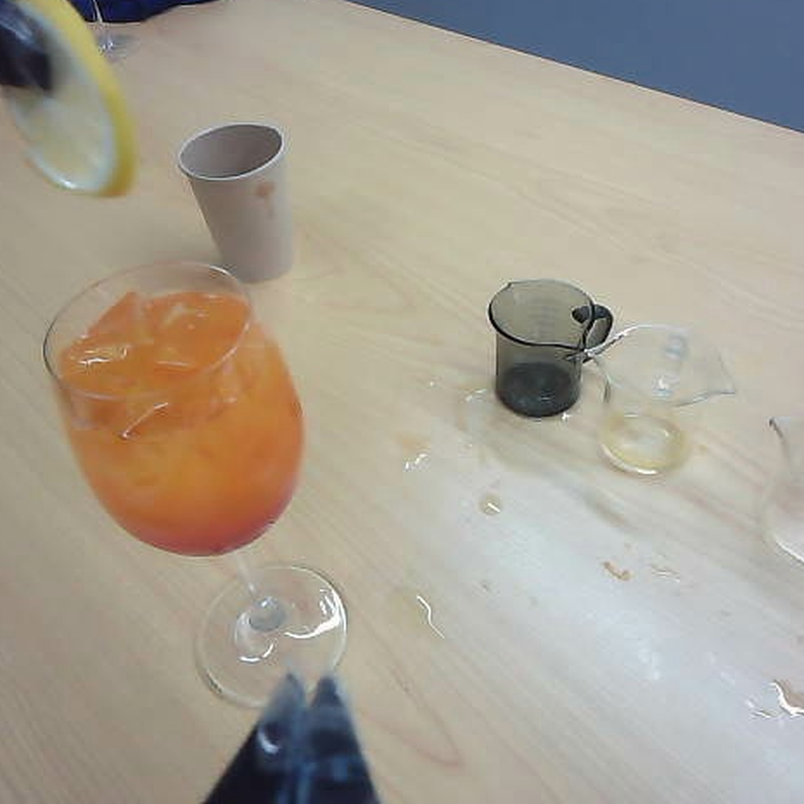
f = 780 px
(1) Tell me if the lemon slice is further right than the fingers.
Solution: no
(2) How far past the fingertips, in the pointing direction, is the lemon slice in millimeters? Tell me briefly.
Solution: Approx. 145 millimeters.
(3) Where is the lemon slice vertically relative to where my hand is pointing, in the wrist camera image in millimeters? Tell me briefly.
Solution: About 32 millimeters up.
